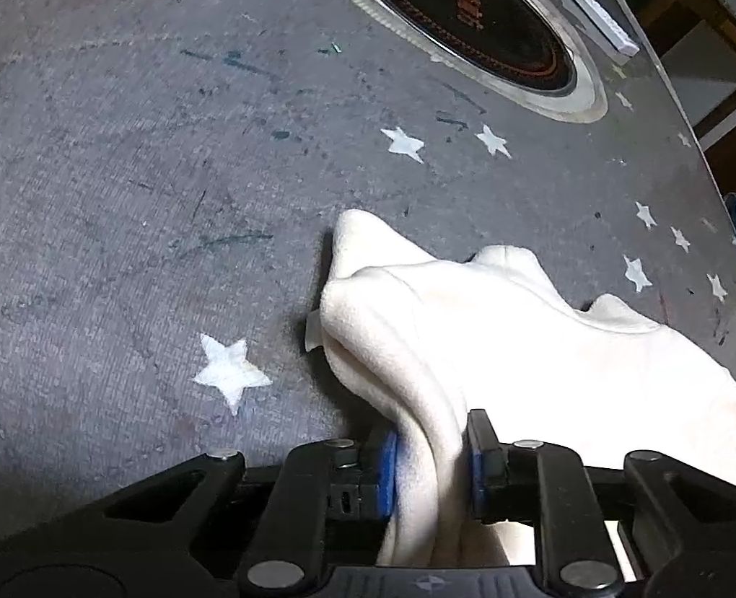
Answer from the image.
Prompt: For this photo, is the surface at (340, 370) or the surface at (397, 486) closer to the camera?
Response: The surface at (397, 486)

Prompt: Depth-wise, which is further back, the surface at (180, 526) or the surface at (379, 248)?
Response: The surface at (379, 248)

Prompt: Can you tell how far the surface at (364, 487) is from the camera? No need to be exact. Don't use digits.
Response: Ten centimetres

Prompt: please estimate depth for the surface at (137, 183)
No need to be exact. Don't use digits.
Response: Seventeen centimetres

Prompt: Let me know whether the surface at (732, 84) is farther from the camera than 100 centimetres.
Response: Yes

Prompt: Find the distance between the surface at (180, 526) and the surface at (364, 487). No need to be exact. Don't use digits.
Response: Four centimetres

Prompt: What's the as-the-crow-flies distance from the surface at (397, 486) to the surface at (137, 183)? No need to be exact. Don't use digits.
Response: Thirteen centimetres

